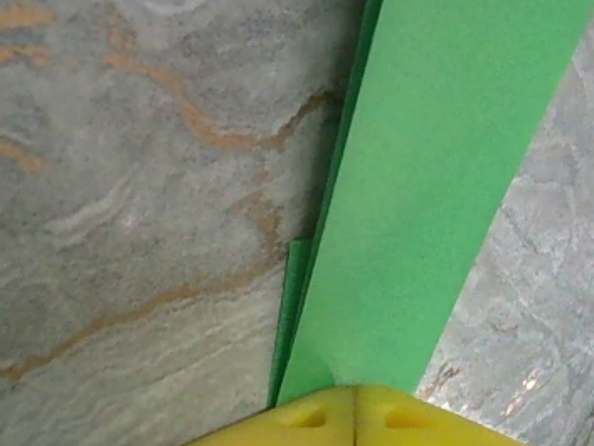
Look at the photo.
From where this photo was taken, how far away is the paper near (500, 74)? approx. 0.093 m
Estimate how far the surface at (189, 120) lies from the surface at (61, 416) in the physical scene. approx. 0.031 m
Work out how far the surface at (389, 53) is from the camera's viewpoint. approx. 0.078 m
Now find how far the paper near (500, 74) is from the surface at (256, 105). approx. 0.042 m
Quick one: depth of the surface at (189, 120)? approx. 0.065 m
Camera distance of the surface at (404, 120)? approx. 0.083 m
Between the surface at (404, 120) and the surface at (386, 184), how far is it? approx. 0.009 m
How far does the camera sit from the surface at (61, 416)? approx. 0.065 m
